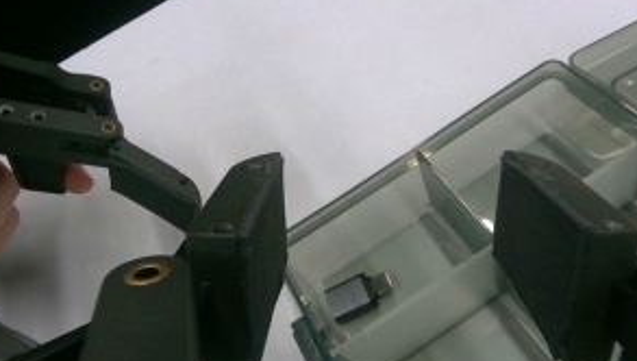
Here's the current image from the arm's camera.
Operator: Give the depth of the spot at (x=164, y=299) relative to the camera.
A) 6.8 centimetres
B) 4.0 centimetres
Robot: A) 6.8 centimetres
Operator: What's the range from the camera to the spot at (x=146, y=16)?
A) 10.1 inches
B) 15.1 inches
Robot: B) 15.1 inches
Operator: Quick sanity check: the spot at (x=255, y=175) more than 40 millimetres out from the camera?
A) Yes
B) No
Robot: A) Yes
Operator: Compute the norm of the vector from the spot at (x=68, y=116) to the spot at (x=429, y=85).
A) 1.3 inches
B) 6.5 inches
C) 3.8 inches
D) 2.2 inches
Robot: B) 6.5 inches
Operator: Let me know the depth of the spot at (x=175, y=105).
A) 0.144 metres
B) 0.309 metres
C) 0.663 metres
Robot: B) 0.309 metres
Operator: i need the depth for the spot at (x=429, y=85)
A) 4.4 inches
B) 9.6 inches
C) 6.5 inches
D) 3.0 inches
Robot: B) 9.6 inches
